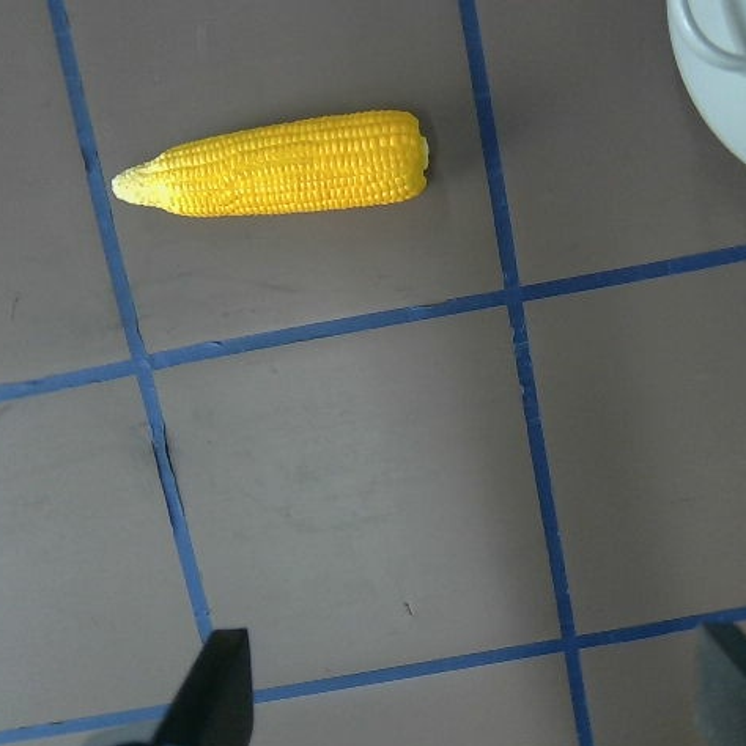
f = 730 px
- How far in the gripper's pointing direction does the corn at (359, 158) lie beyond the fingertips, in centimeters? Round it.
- 26 cm more.
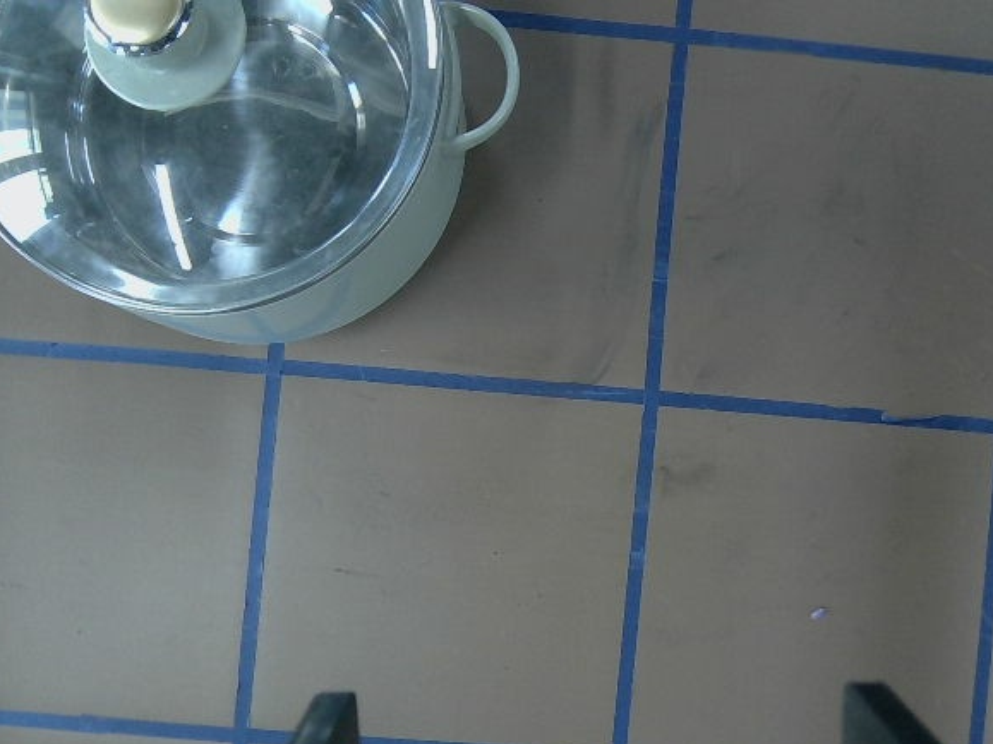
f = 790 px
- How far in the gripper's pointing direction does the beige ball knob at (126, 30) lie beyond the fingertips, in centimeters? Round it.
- 17 cm more.
